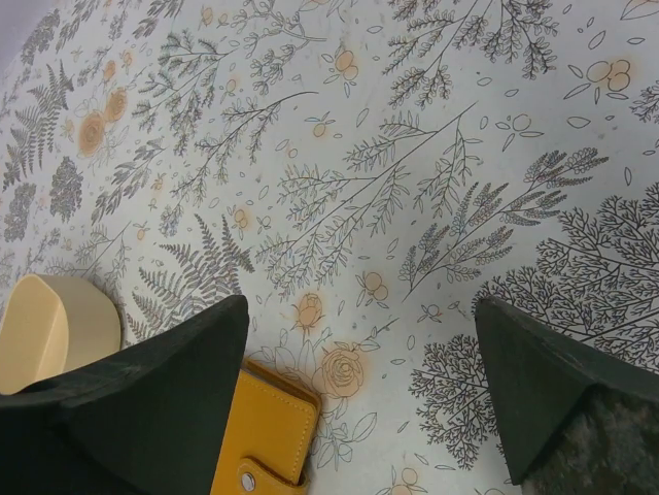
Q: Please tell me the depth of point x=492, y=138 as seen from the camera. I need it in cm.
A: I'd estimate 20.6 cm.
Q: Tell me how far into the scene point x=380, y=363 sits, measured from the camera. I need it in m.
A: Close to 0.228 m.
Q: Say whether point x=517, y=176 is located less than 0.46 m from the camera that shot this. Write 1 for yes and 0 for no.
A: 1
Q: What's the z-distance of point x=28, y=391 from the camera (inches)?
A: Point x=28, y=391 sits about 3.0 in away.
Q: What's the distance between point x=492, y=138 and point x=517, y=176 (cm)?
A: ~2.3 cm
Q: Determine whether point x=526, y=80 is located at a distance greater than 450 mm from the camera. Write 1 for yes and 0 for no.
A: 0
